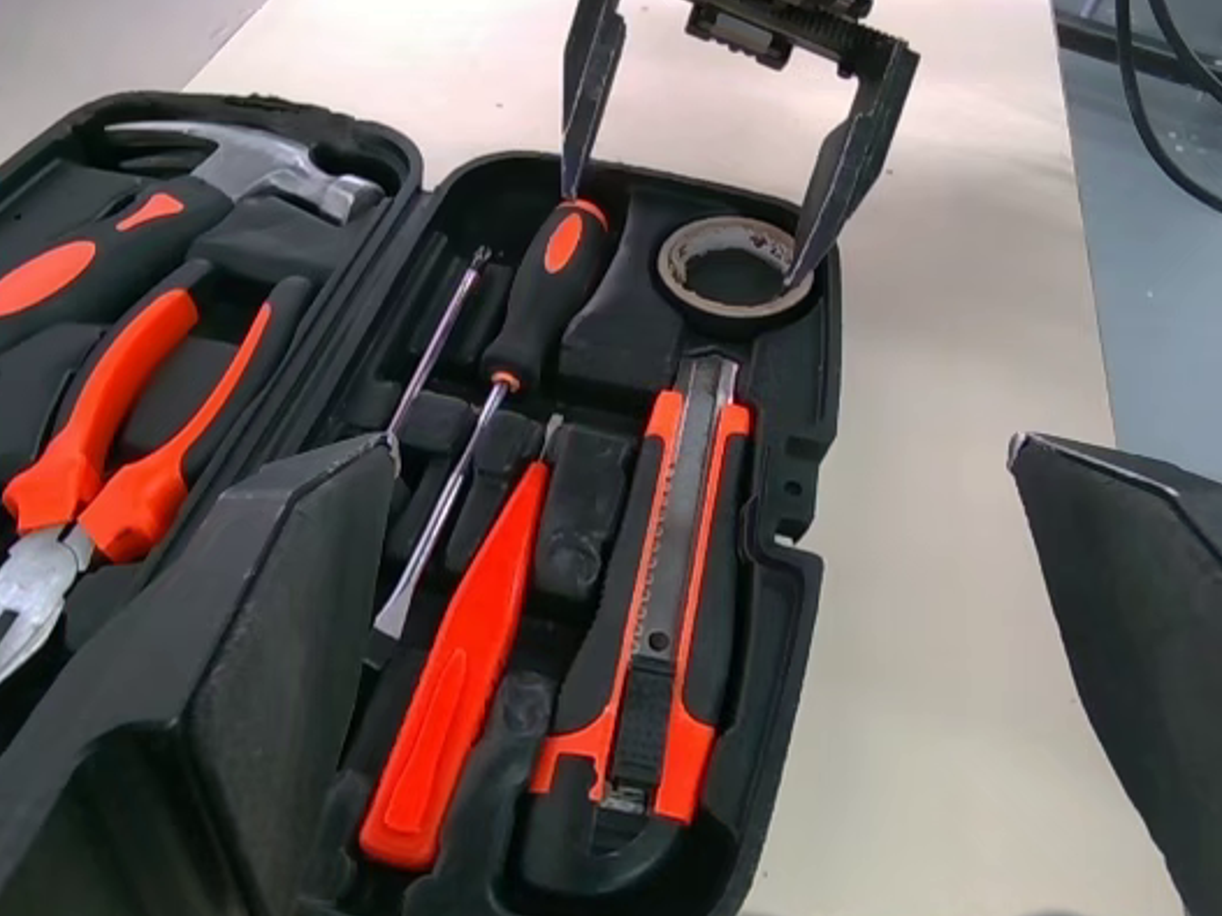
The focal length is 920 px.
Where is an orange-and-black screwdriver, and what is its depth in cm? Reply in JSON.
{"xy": [624, 754], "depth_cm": 20.4}
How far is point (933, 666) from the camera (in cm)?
24.6
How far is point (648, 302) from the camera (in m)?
0.290
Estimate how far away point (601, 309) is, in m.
0.286
